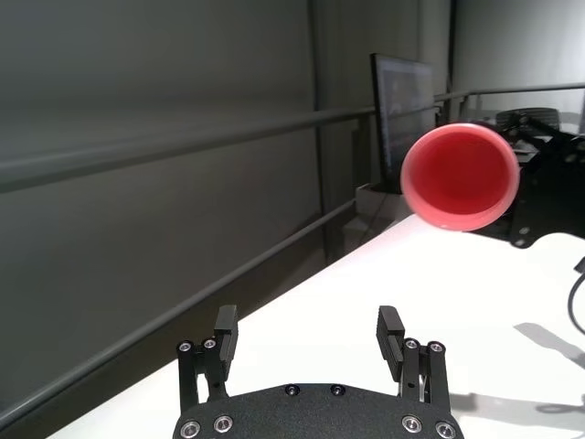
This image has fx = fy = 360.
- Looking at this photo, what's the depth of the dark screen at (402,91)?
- Close to 121.7 centimetres.
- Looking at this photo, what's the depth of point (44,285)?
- Close to 71.5 centimetres.
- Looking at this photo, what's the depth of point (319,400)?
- Close to 10.5 centimetres.
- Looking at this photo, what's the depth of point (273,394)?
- Close to 10.8 centimetres.
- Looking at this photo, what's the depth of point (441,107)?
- Close to 272.1 centimetres.
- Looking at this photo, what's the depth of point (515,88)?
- Close to 306.8 centimetres.
